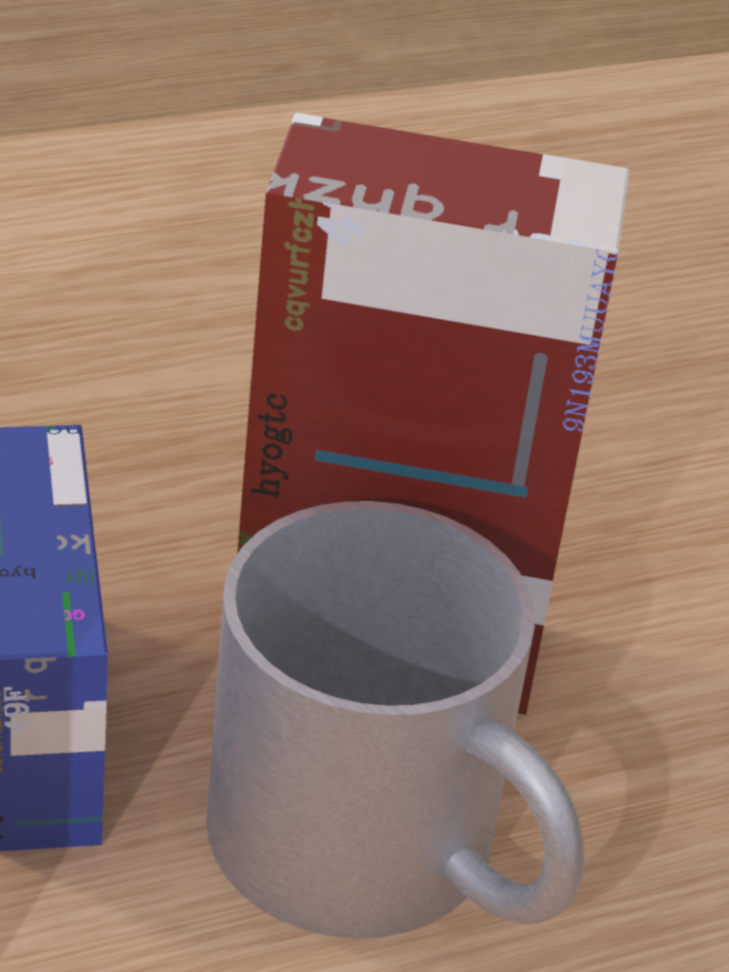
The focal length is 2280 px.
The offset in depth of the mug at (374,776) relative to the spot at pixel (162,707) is -96mm.
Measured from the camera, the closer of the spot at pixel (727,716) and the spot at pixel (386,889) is the spot at pixel (386,889).
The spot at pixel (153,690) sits 652mm from the camera.
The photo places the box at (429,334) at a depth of 579mm.
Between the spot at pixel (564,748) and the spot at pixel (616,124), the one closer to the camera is the spot at pixel (564,748).
